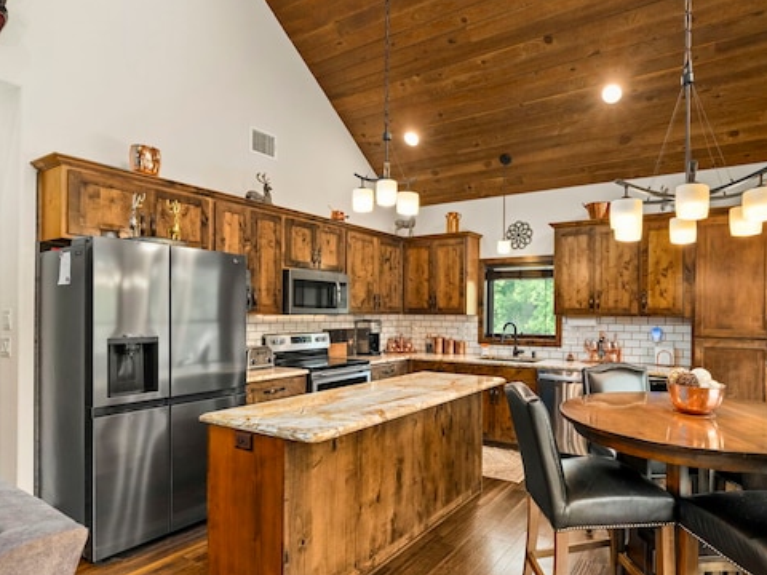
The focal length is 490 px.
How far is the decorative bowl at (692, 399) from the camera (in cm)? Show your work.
Edge pixels: (669, 398), (723, 399)
Actual span ≈ 26.8 cm
Span in the image = sqrt((723 - 669)^2 + (399 - 398)^2) = 54 px
Distance from the camera = focal length * actual span / span in the image = 490 * 26.8 / 54 = 243.2 cm
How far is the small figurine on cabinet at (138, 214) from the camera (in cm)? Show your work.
Edge pixels: (138, 192), (137, 237)
Actual span ≈ 30.5 cm
Span in the image = sqrt((138 - 137)^2 + (237 - 192)^2) = 45 px
Distance from the camera = focal length * actual span / span in the image = 490 * 30.5 / 45 = 332.1 cm
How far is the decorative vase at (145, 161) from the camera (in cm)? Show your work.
Edge pixels: (145, 144), (145, 174)
Actual span ≈ 21.3 cm
Span in the image = 174 - 144 = 30 px
Distance from the camera = focal length * actual span / span in the image = 490 * 21.3 / 30 = 347.9 cm
